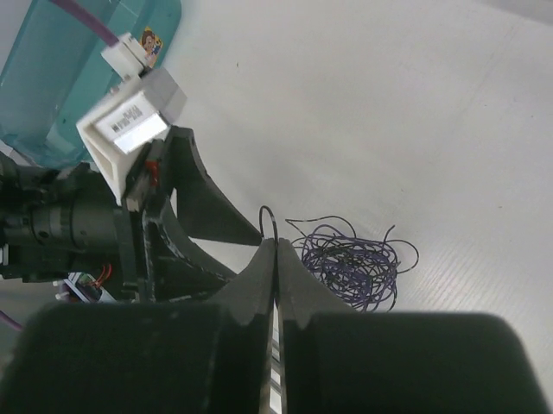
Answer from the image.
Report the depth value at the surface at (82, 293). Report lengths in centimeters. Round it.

54 centimeters.

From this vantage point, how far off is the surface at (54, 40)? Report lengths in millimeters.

601 millimeters.

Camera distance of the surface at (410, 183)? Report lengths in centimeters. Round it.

40 centimeters.

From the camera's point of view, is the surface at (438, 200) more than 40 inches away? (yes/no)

No.

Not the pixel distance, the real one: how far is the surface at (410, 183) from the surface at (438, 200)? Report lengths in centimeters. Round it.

4 centimeters.

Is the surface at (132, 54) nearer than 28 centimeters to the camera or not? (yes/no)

Yes.

